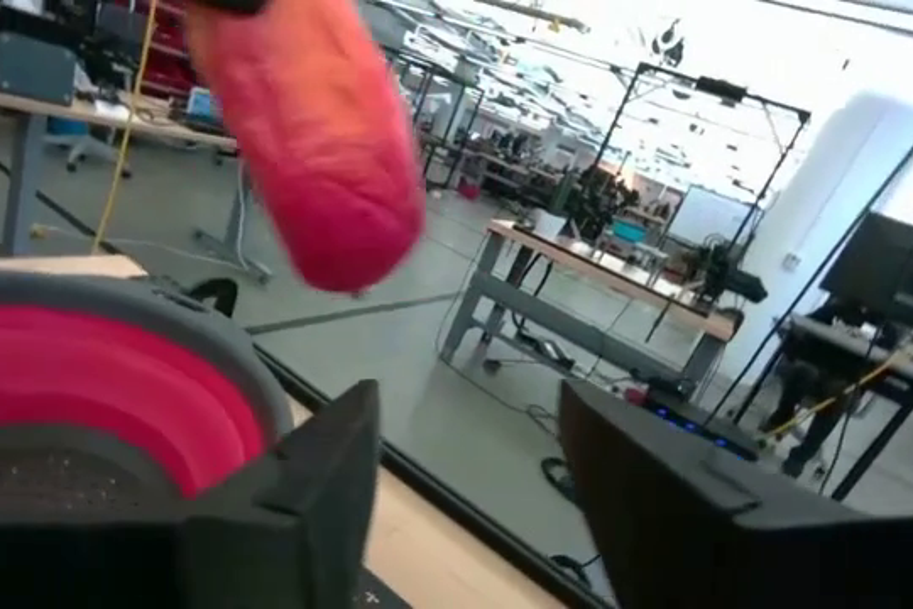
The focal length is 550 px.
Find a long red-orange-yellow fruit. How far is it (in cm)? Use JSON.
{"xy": [289, 65], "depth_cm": 15.4}
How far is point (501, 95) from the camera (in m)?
4.848
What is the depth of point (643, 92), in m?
3.886
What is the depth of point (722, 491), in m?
0.061
